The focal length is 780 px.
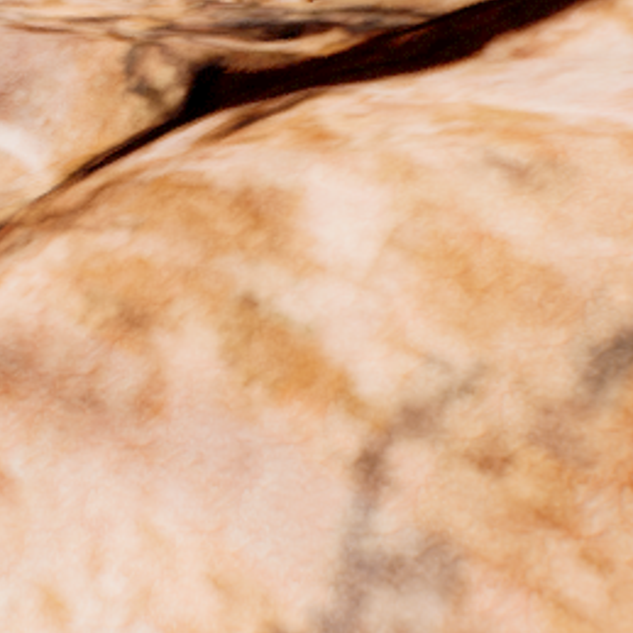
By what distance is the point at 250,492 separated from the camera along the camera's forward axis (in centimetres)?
267

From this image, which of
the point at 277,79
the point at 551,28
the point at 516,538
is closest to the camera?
the point at 516,538

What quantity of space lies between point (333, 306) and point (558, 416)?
0.78m

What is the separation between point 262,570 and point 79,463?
729 millimetres

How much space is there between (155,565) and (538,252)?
161 cm

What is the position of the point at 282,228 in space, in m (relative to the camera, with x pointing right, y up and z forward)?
(-0.15, 0.35, 3.13)

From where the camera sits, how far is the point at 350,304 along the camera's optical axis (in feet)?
9.65

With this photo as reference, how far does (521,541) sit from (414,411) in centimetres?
46

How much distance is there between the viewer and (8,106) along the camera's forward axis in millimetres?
4703

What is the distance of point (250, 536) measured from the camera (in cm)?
261

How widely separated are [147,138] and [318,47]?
48.3 inches

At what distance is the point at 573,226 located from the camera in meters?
2.83

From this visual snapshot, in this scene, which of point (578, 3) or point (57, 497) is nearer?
point (57, 497)

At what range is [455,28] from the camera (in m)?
4.28

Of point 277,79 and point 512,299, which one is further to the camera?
point 277,79

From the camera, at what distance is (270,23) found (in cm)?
523

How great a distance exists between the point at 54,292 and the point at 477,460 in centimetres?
169

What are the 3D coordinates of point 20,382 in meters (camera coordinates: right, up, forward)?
(-1.15, -0.26, 2.94)

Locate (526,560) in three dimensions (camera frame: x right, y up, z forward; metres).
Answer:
(0.54, -0.65, 2.52)

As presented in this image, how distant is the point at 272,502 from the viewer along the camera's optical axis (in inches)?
104

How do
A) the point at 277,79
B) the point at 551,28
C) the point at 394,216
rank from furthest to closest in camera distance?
the point at 277,79 > the point at 551,28 > the point at 394,216

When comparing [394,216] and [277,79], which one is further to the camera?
[277,79]

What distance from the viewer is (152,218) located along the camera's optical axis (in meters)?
3.27
